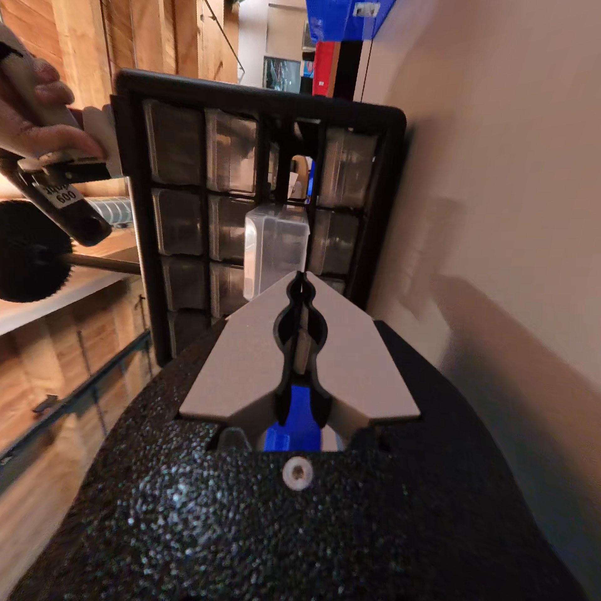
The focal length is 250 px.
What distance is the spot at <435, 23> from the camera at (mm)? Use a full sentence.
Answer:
Along the camera's viewing axis, the spot at <435, 23> is 168 millimetres out.
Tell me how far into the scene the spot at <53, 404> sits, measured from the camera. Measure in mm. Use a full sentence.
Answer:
Relative to the camera, the spot at <53, 404> sits at a depth of 2648 millimetres.
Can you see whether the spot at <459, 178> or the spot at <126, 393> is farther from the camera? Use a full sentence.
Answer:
Measured from the camera, the farther of the spot at <459, 178> and the spot at <126, 393> is the spot at <126, 393>.
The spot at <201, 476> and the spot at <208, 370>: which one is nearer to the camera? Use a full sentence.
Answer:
The spot at <201, 476> and the spot at <208, 370> differ in depth, and the closer of them is the spot at <201, 476>.
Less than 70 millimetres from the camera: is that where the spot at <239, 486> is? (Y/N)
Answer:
Y
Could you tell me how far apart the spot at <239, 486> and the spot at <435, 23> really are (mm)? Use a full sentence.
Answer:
A string stretched from the spot at <239, 486> to the spot at <435, 23> would measure 270 millimetres.
